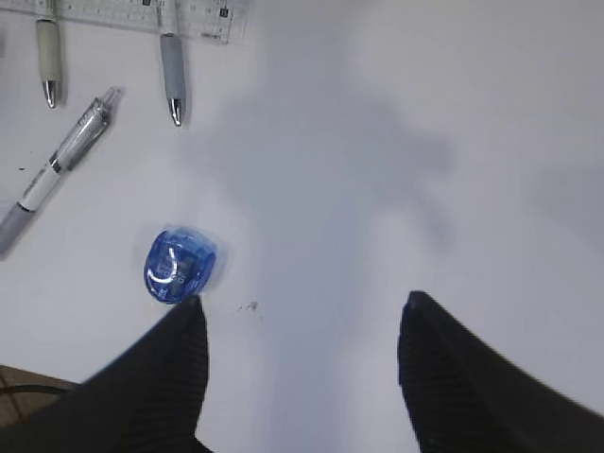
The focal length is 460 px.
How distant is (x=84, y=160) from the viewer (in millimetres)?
302

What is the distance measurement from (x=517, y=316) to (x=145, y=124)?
0.254 m

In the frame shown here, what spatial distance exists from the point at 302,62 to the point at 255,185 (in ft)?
0.266

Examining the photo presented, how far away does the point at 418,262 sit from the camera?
27.7cm

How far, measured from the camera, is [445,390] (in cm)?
8.9

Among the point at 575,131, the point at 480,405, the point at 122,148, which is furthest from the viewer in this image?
the point at 122,148

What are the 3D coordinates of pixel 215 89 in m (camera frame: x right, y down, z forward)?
(-0.054, -0.086, 0.290)

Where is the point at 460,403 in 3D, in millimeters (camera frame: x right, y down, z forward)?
(27, 30, 82)

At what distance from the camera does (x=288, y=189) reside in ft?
0.937

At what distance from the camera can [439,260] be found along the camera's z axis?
0.275 metres

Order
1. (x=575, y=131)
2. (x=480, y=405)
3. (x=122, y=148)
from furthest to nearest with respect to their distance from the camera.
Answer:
(x=122, y=148), (x=575, y=131), (x=480, y=405)

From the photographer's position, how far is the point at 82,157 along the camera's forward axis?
0.301m

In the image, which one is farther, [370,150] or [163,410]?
[370,150]

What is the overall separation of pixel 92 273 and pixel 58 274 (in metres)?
0.024

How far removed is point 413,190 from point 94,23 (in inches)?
9.01

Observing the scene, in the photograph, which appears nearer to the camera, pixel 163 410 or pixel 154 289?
pixel 163 410

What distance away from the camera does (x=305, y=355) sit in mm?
287

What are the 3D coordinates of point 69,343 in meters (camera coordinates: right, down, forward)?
(-0.151, 0.076, 0.308)

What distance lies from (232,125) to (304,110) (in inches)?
1.84

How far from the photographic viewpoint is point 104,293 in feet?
0.995

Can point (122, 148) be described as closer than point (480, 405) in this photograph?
No

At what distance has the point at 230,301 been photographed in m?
0.292

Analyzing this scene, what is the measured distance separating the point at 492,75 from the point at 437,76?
31mm
